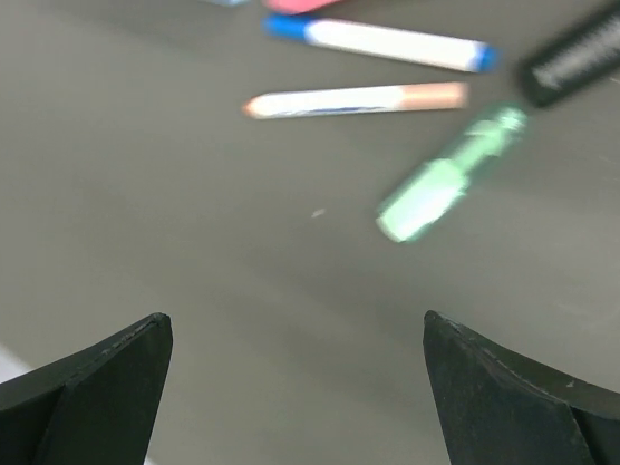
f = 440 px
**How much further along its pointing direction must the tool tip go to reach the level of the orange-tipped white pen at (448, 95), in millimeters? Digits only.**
120

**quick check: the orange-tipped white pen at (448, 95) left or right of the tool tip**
right

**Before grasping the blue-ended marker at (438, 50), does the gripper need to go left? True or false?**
False.

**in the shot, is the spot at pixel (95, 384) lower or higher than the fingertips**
Lower.

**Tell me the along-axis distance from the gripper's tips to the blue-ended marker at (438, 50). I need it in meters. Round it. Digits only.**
0.13

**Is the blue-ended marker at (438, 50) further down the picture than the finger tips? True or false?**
False.

